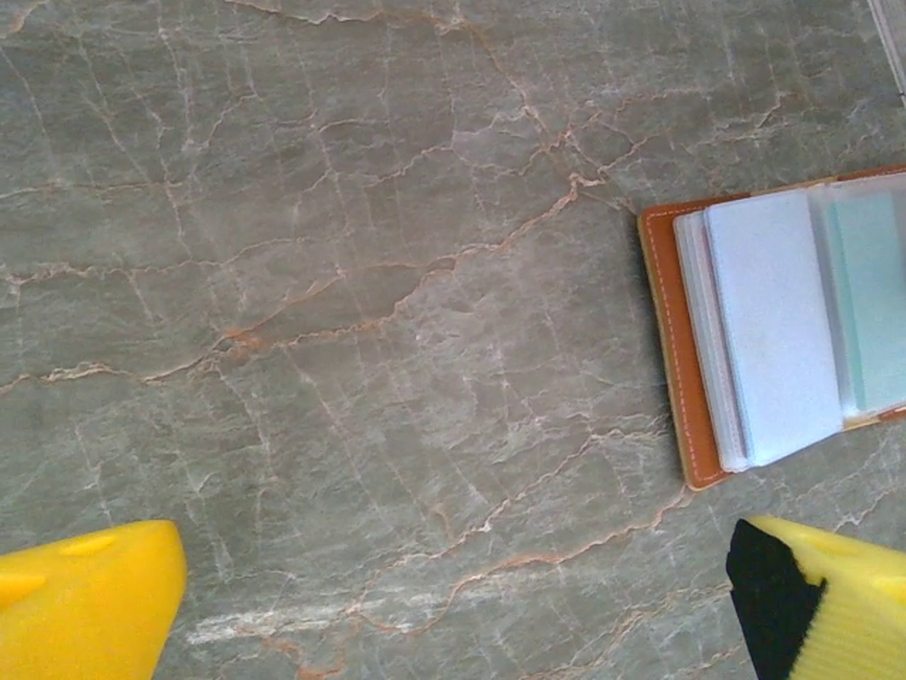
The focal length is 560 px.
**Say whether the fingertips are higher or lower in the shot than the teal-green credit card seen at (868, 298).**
Lower.

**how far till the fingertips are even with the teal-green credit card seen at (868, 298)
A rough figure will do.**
Roughly 0.14 meters.

